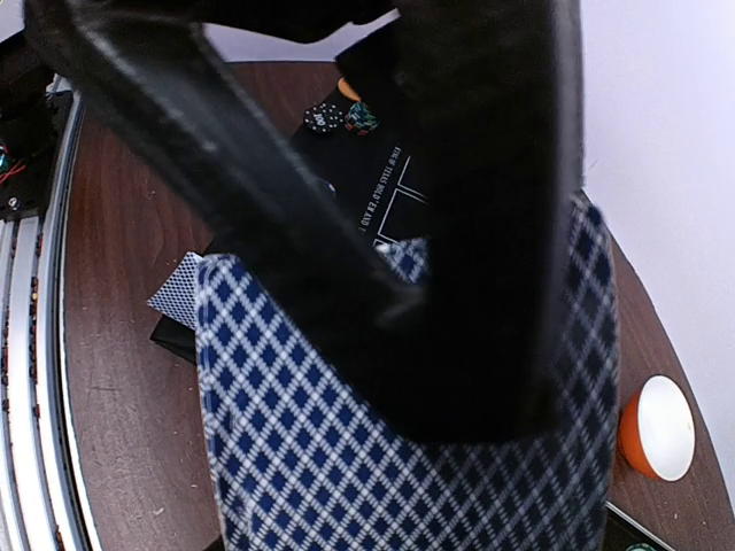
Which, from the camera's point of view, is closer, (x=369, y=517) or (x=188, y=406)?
(x=369, y=517)

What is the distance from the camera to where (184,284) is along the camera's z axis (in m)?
0.28

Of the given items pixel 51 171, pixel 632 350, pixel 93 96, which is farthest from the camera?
pixel 632 350

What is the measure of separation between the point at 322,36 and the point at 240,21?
0.081ft

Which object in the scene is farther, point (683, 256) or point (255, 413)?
point (683, 256)

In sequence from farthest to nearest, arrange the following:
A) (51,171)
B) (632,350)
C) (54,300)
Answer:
(632,350)
(51,171)
(54,300)

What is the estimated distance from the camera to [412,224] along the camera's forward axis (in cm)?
40.1

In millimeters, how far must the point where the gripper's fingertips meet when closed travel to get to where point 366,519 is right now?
47

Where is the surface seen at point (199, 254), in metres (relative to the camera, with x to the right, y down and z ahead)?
(-0.150, -0.016, 0.315)

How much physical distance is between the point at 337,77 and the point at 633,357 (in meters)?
0.56

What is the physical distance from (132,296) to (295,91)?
33.6cm

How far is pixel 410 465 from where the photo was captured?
0.05 m

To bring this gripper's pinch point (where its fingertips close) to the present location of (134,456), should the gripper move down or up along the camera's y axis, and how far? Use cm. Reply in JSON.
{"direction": "down", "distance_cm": 7.5}

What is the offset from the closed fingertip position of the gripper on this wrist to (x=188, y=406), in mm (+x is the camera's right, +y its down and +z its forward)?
(-135, 43, 159)

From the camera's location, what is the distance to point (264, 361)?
52mm

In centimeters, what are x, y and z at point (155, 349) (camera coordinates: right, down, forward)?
(-16.6, 5.9, 26.3)

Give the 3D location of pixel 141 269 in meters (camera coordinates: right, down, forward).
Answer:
(-0.195, -0.003, 0.290)

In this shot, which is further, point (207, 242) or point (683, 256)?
point (683, 256)

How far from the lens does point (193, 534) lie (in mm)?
205

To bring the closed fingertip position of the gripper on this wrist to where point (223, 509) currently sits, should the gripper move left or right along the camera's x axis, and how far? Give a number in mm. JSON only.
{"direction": "left", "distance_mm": 23}

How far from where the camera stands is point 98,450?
0.690 feet

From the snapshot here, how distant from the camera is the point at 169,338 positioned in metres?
0.26

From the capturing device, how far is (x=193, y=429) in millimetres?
244

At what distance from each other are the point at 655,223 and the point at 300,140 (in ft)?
1.68

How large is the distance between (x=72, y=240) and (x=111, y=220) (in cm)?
4.2

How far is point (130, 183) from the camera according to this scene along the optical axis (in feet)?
1.07

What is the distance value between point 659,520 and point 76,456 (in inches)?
22.81
